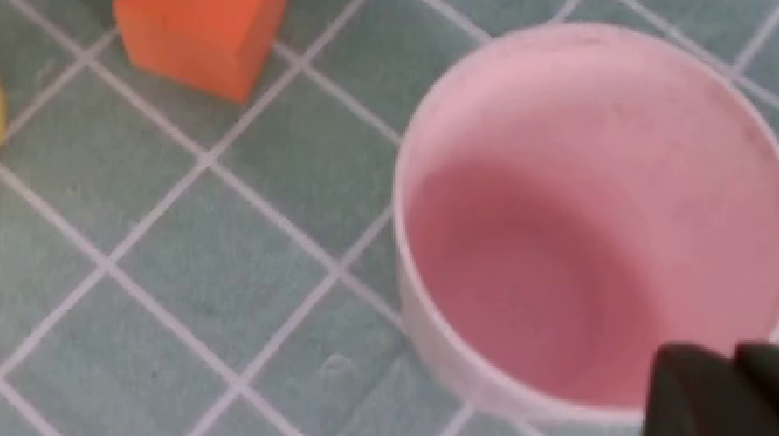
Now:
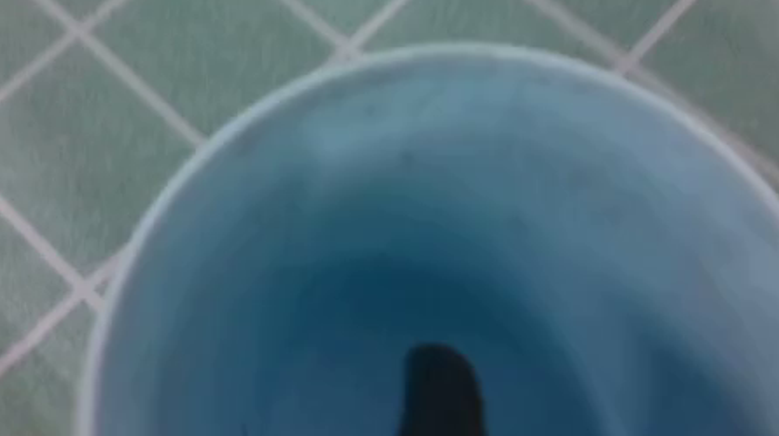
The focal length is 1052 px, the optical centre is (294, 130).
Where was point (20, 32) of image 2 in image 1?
out of view
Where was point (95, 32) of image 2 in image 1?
out of view
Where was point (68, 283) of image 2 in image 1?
out of view
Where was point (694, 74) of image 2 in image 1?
out of view
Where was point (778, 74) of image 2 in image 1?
out of view
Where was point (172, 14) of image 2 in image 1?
out of view
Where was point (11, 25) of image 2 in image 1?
out of view
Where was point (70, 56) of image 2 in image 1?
out of view
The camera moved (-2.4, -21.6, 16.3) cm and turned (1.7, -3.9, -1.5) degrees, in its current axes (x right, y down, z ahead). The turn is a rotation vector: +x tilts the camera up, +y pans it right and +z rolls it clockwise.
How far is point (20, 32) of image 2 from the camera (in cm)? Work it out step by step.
Match in image 1: out of view, so can't triangulate
Depth by eye ≈ 27.3 cm
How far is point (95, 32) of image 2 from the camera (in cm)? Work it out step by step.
Match in image 1: out of view, so can't triangulate
Depth by eye ≈ 27.3 cm
